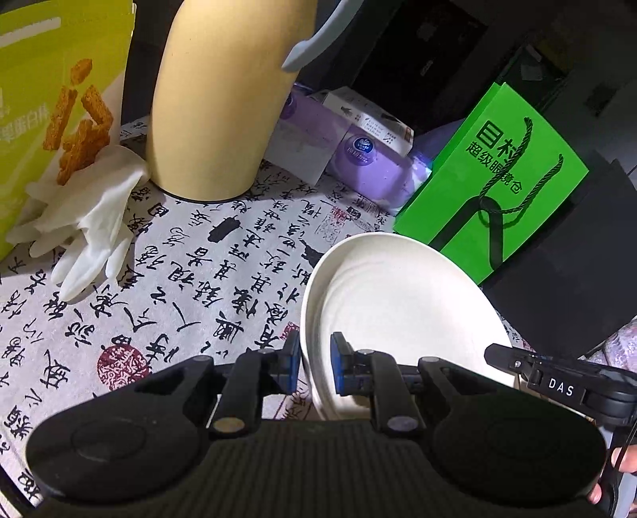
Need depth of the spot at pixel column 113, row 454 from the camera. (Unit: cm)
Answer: The camera sees the spot at pixel column 113, row 454 at a depth of 3.9 centimeters.
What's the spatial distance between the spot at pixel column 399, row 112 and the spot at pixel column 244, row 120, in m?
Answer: In the real scene, the spot at pixel column 399, row 112 and the spot at pixel column 244, row 120 are separated by 3.879 meters, point to point.
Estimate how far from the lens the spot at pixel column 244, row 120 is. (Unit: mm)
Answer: The spot at pixel column 244, row 120 is at a depth of 247 millimeters.
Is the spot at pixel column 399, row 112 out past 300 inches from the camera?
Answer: no
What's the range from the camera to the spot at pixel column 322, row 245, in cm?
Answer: From the lens, the spot at pixel column 322, row 245 is about 34.5 centimeters away.
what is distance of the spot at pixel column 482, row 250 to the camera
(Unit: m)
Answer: From the lens, the spot at pixel column 482, row 250 is about 0.403 meters away.
